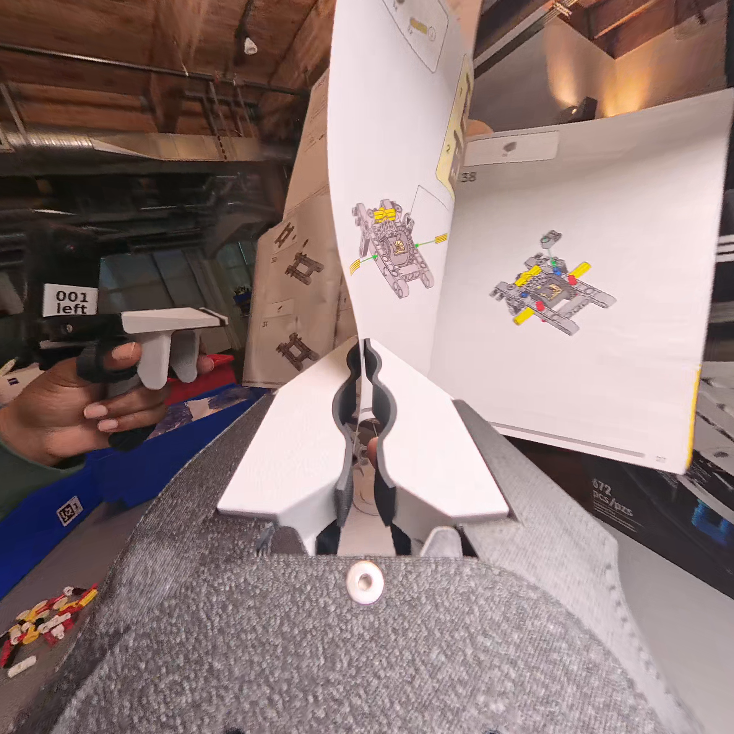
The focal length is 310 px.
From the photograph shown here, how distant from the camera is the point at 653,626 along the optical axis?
0.683ft

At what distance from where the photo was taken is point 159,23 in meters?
2.552

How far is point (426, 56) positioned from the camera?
5.96 inches

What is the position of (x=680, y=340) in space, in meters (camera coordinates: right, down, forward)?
(0.154, -0.013, 0.152)

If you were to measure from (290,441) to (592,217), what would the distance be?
0.671ft

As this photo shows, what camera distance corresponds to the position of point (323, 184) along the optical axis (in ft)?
1.175

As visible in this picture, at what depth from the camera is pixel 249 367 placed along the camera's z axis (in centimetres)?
44.5

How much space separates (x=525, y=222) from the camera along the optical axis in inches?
7.58

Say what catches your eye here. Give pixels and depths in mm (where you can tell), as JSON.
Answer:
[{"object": "red bin", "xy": [217, 372]}, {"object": "black lego box", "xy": [635, 516], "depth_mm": 255}, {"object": "blue bin", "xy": [39, 528], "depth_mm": 448}]

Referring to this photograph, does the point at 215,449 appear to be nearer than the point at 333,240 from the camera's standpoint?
Yes

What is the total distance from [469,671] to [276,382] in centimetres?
36.2

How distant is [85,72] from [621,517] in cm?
483.9

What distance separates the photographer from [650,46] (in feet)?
14.432

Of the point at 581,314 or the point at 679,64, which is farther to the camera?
the point at 679,64

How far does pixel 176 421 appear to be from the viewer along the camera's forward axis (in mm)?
667

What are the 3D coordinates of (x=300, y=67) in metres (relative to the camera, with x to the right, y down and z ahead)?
(-0.706, -3.172, 3.257)

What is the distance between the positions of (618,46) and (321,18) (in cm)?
481.3

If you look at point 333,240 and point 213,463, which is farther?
point 333,240
